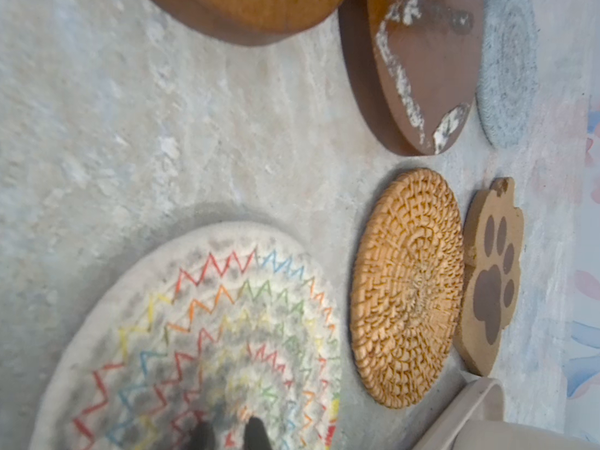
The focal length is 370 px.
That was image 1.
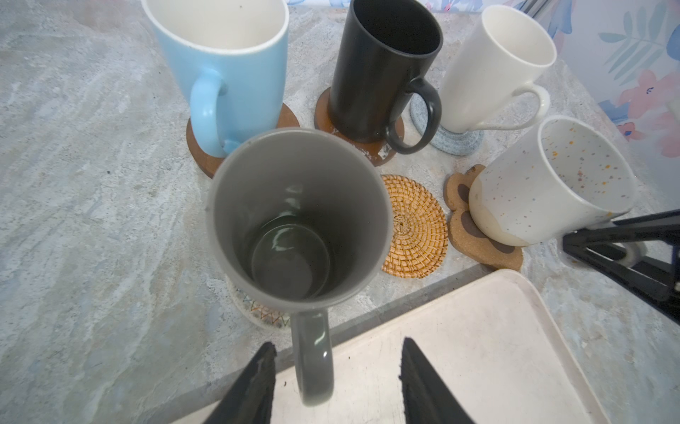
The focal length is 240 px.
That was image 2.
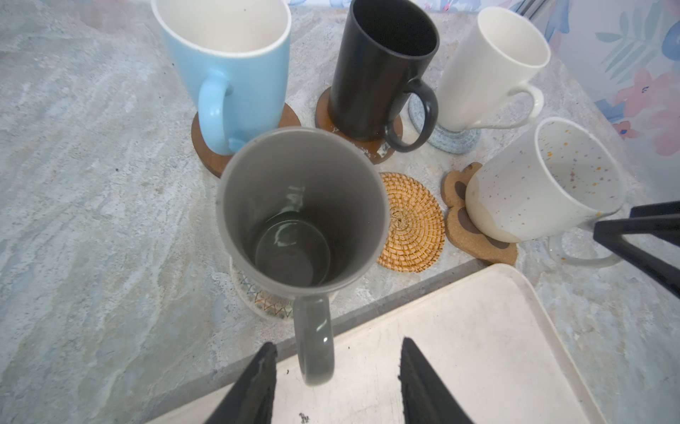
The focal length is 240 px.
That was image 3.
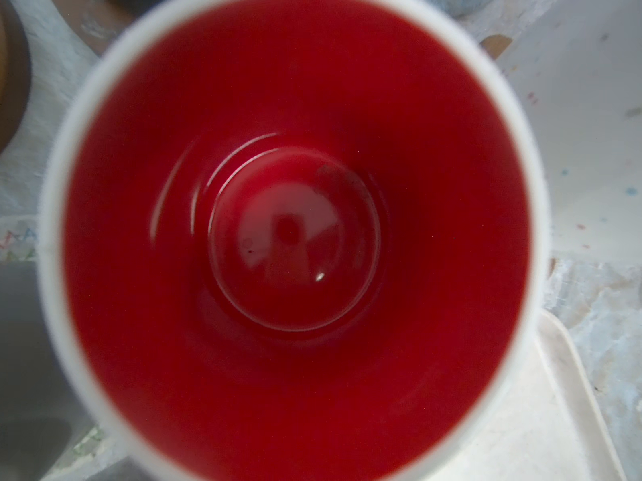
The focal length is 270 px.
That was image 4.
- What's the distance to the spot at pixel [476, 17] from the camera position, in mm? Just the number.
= 152
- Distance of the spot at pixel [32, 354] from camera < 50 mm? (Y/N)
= N
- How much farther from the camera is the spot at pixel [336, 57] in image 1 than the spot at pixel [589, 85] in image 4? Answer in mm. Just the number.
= 70
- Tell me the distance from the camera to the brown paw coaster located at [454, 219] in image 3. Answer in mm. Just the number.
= 270
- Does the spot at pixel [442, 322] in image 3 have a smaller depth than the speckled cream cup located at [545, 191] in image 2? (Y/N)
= N
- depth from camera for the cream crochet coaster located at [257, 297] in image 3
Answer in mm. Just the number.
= 196
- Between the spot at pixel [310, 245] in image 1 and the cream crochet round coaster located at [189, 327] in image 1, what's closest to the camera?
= cream crochet round coaster located at [189, 327] in image 1
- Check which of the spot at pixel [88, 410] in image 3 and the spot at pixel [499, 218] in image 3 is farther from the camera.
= spot at pixel [499, 218] in image 3
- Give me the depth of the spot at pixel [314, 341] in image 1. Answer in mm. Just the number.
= 125
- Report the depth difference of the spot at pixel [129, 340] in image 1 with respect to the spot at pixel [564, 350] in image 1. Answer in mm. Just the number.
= -487
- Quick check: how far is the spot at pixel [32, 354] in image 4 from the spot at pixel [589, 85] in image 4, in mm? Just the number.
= 163
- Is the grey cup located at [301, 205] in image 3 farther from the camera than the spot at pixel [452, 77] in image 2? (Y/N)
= N
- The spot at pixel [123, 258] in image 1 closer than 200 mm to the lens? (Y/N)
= Y
